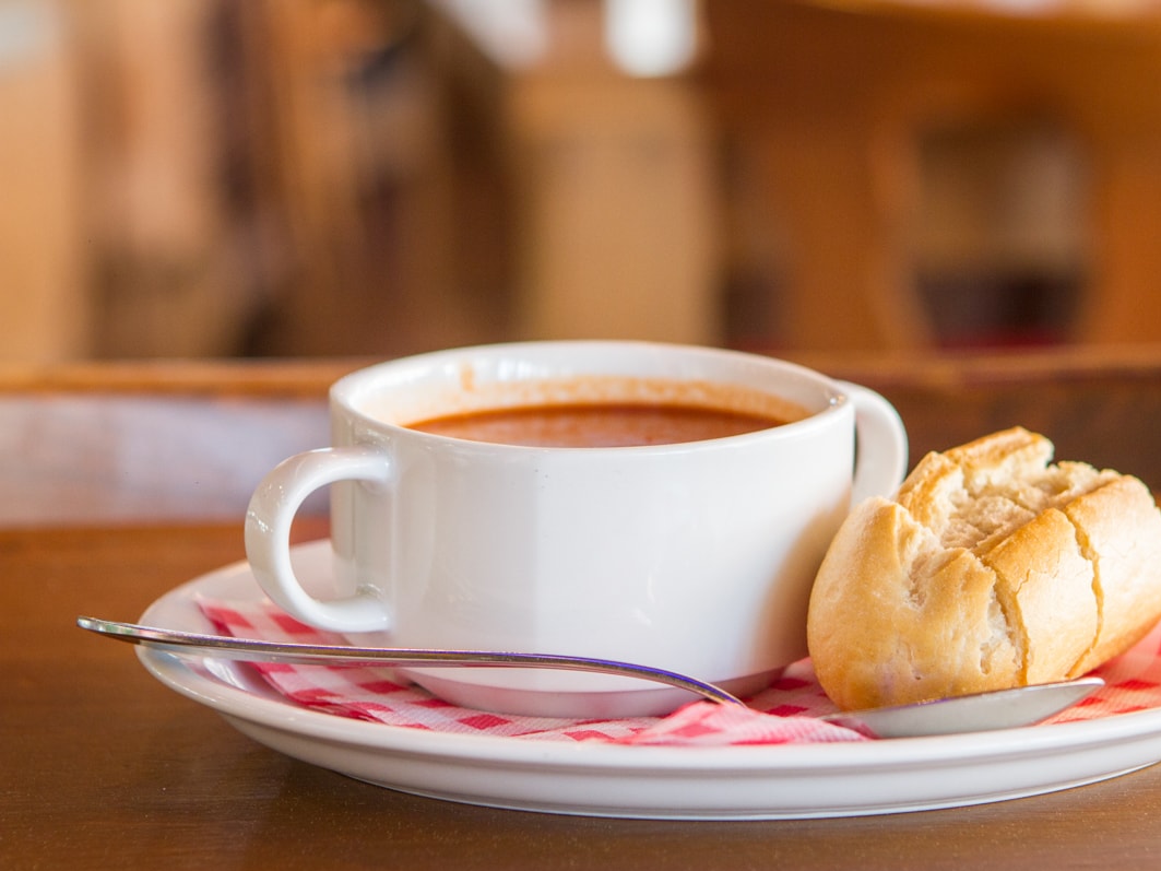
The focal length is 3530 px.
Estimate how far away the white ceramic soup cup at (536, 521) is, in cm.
65.7
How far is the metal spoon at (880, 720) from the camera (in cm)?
64.0
